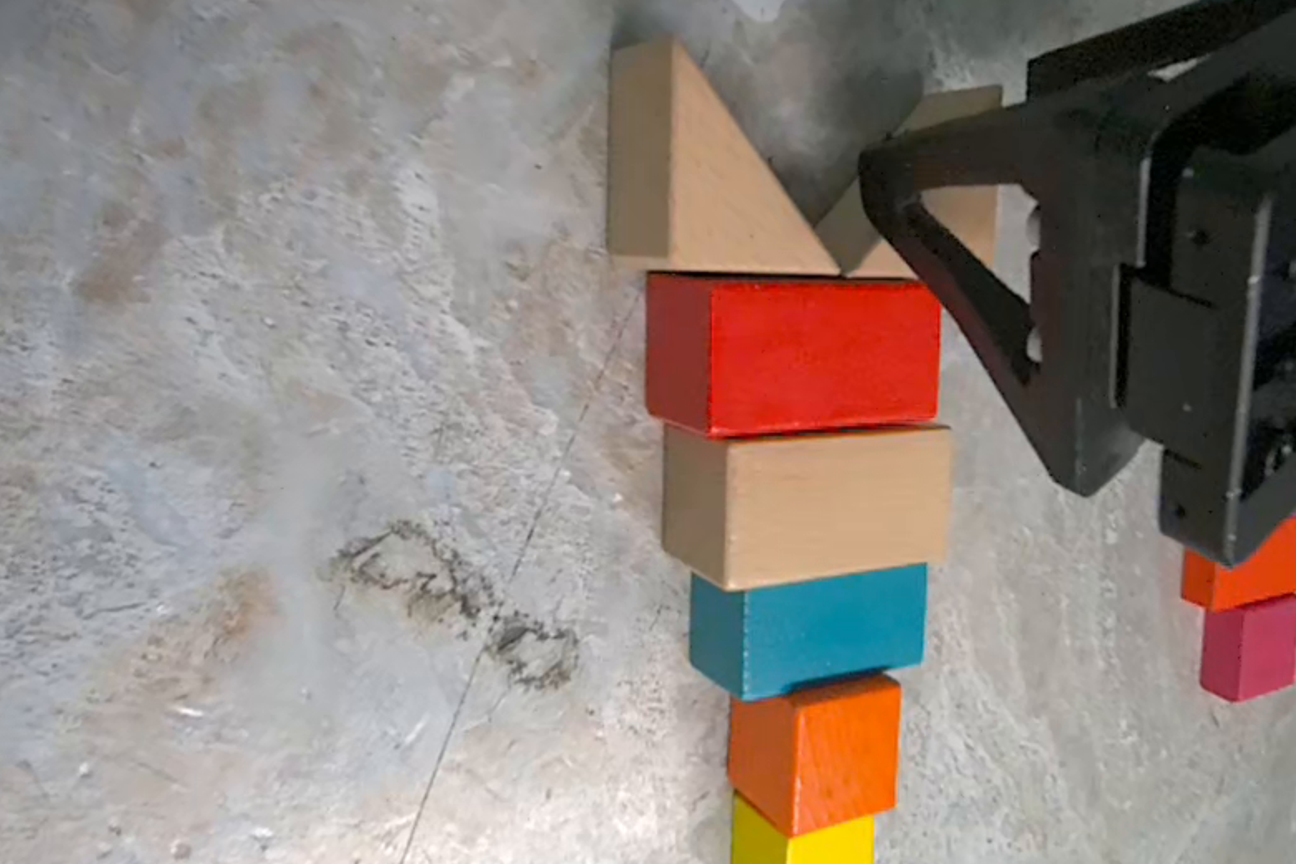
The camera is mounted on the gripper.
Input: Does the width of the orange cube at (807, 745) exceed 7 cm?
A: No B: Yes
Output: A
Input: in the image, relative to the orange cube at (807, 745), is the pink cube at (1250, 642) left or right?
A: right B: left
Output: A
